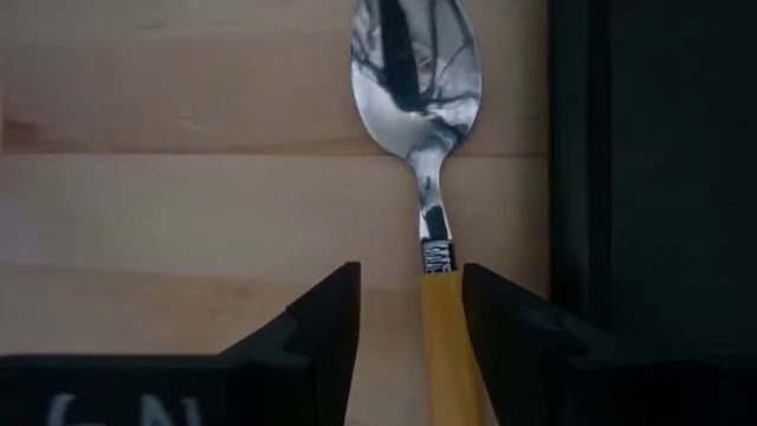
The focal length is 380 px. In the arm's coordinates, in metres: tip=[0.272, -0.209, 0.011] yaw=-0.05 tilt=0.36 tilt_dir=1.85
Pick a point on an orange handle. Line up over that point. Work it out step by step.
Orange handle: pixel (451, 361)
Spot straight below the gripper: (418, 272)
Error right in the picture ≈ 0.010 m
Error up in the picture ≈ -0.028 m
Picture right, in the arm's axes = (cos(yaw), sin(yaw)) = (cos(-0.05), sin(-0.05)) = (0.999, -0.050)
Picture up, in the arm's axes = (-sin(yaw), cos(yaw)) = (0.050, 0.999)
Move = error right * picture right + error up * picture up = 0.010 * (0.999, -0.050) + (-0.028) * (0.050, 0.999) = (0.009, -0.028) m
Target = tip + move = (0.272, -0.209) + (0.009, -0.028) = (0.281, -0.237) m
Distance to move = sqrt(0.009^2 + (-0.028)^2) = 0.029 m
Lined up before moving (within 0.02 m)? 0.029 >= 0.02, so no
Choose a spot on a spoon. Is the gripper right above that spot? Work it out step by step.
Spoon: pixel (414, 49)
Spot straight below the gripper: (418, 272)
Error right in the picture ≈ -0.002 m
Error up in the picture ≈ 0.077 m
Picture right, in the arm's axes = (cos(yaw), sin(yaw)) = (cos(-0.05), sin(-0.05)) = (0.999, -0.050)
Picture up, in the arm's axes = (-sin(yaw), cos(yaw)) = (0.050, 0.999)
Move = error right * picture right + error up * picture up = -0.002 * (0.999, -0.050) + 0.077 * (0.050, 0.999) = (0.002, 0.077) m
Target = tip + move = (0.272, -0.209) + (0.002, 0.077) = (0.274, -0.132) m
Distance to move = sqrt(0.002^2 + 0.077^2) = 0.077 m
Lined up (within 0.02 m)? 0.077 >= 0.02, so no
